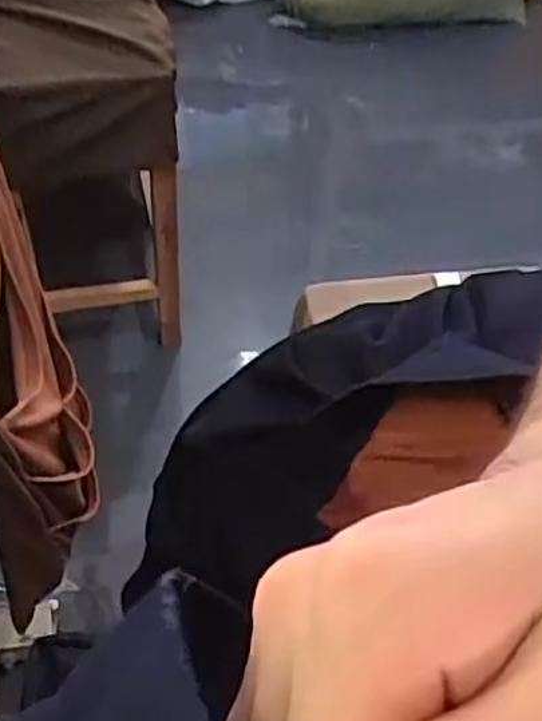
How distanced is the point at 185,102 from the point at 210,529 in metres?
1.815

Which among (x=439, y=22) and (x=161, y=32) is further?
(x=439, y=22)

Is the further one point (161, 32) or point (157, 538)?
point (161, 32)

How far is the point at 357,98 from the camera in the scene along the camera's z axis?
2.133m

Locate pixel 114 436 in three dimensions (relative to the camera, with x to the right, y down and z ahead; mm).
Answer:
(-236, 119, 1233)

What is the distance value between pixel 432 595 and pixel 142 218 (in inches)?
48.22

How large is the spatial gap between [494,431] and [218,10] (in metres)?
1.582

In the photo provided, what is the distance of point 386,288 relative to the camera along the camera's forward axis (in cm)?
78.5

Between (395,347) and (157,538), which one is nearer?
(395,347)

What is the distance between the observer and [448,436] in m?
0.539

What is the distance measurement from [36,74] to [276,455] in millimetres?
630

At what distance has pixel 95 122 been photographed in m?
0.982

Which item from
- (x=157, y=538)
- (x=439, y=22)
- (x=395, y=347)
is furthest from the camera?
(x=439, y=22)

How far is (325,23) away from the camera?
1863 millimetres

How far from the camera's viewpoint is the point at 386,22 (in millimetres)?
1842

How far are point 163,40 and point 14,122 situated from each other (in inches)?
7.51

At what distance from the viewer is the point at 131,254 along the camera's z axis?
137.0cm

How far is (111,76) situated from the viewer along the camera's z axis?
38.84 inches

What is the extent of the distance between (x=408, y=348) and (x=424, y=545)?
0.448 metres

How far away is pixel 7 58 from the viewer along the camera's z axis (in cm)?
99.1

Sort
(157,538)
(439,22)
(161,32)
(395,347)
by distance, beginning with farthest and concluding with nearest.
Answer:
(439,22)
(161,32)
(157,538)
(395,347)

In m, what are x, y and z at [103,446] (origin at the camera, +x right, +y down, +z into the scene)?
(-0.251, 0.132, 1.226)

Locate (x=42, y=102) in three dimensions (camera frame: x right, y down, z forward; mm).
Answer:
(-251, -275, 948)
